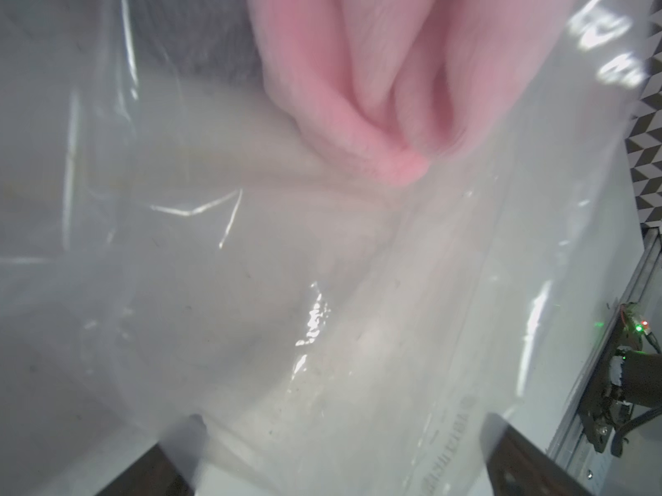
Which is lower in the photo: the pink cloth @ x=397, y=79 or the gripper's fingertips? The gripper's fingertips
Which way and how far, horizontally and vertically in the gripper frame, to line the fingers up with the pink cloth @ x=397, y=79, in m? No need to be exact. Right 0.03 meters and up 0.10 meters
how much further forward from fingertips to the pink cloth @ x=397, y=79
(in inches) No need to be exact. About 2 inches
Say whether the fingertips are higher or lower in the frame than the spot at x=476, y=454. Higher
